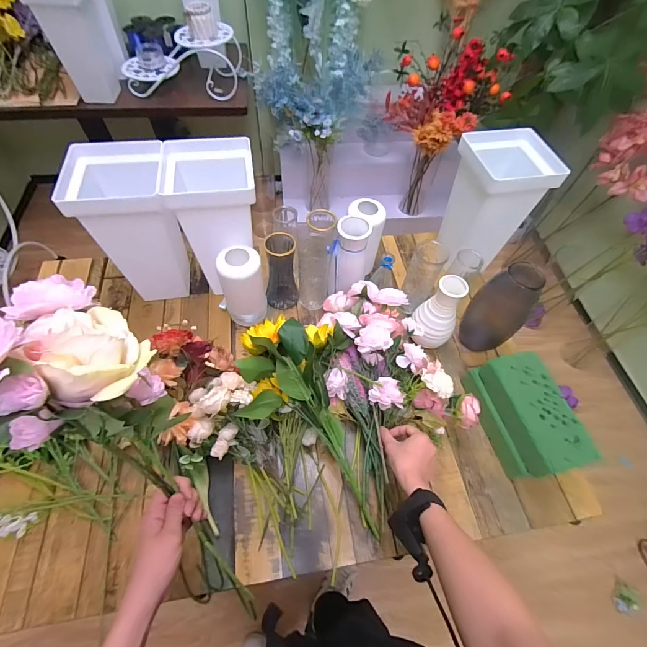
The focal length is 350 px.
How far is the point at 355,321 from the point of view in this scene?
2.361 ft

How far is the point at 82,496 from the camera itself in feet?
2.095

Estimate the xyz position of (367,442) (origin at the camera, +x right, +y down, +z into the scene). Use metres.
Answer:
(0.087, 0.236, 0.693)

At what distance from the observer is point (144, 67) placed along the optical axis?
4.442 feet

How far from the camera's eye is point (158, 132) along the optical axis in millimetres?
1799

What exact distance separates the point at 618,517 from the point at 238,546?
1786 mm

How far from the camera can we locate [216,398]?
59.6cm

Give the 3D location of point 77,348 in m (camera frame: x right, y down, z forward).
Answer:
(-0.185, 0.019, 0.263)

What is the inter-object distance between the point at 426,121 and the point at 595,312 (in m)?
1.199

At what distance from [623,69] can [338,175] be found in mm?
1217

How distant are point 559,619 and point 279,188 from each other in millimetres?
2295

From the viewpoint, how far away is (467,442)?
75.1cm

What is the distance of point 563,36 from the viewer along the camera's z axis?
125.8 cm

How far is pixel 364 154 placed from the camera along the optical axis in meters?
1.889

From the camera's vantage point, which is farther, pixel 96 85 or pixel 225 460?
pixel 96 85

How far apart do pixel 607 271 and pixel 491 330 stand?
3.932 feet

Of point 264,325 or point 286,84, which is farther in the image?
point 286,84

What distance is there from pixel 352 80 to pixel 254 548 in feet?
5.368

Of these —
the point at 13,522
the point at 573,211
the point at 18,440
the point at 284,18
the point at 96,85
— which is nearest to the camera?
the point at 18,440

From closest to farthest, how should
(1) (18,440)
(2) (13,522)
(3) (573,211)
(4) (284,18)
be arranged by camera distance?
1. (1) (18,440)
2. (2) (13,522)
3. (4) (284,18)
4. (3) (573,211)

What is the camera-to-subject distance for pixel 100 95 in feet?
4.348

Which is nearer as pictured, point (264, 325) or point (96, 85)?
point (264, 325)

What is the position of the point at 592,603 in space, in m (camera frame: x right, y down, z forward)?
(0.924, 0.962, 1.204)
